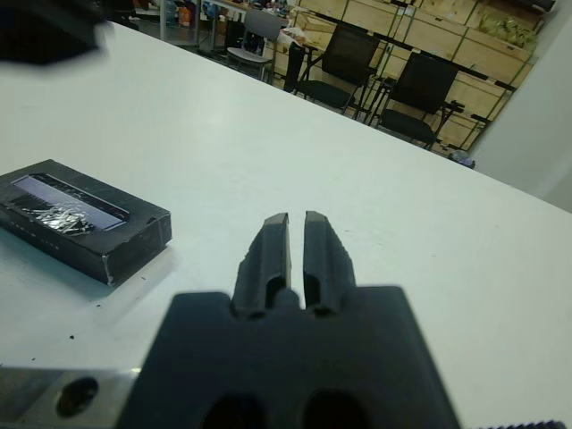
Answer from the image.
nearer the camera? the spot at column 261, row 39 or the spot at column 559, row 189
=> The spot at column 559, row 189
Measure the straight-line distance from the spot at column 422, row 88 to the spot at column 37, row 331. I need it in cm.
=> Roughly 317 cm
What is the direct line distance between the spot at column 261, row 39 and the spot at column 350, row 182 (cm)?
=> Roughly 361 cm
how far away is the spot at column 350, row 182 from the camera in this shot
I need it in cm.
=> Roughly 37 cm
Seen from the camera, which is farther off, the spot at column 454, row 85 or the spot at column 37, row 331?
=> The spot at column 454, row 85
